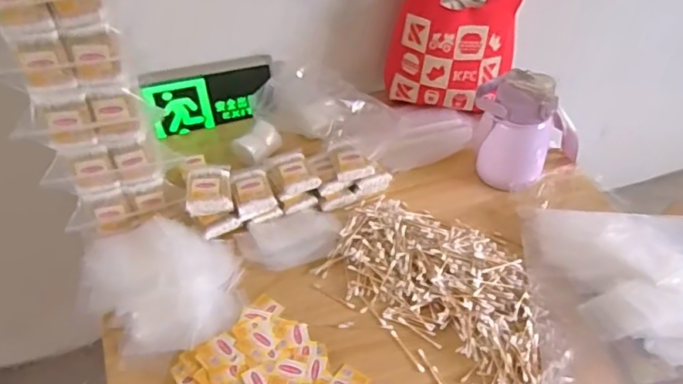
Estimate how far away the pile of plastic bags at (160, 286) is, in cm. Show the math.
Endpoints: (79, 285), (238, 284)
Actual size ≈ 21.0 cm
Size in pixels = √((238 − 79)² + (285 − 284)²) = 159 px
Focal length ≈ 570 px
Depth = focal length × actual size ÷ size in pixels = 570 × 21.0 ÷ 159 = 75.3 cm
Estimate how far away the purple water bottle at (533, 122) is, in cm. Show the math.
Endpoints: (519, 69), (519, 190)
Actual size ≈ 18.7 cm
Size in pixels = 190 − 69 = 121 px
Depth = focal length × actual size ÷ size in pixels = 570 × 18.7 ÷ 121 = 88.1 cm
